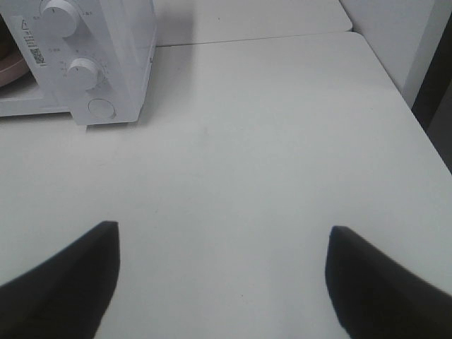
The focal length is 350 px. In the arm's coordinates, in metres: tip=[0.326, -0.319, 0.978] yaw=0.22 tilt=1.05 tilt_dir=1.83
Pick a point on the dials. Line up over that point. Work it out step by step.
Dials: at (83, 70)
Spot straight below the gripper: below the picture
Gap right in the picture: about -0.184 m
Gap up in the picture: about 0.321 m
Picture right, in the arm's axes = (cos(yaw), sin(yaw)) = (cos(0.22), sin(0.22)) = (0.976, 0.218)
Picture up, in the arm's axes = (-sin(yaw), cos(yaw)) = (-0.218, 0.976)
Move = gap right * picture right + gap up * picture up = -0.184 * (0.976, 0.218) + 0.321 * (-0.218, 0.976) = (-0.250, 0.273) m
New position = tip + move = (0.326, -0.319) + (-0.250, 0.273) = (0.076, -0.046) m
Length of the move = sqrt((-0.250)^2 + 0.273^2) = 0.370 m
Lined up before moving (within 0.02 m)? 0.370 >= 0.02, so no
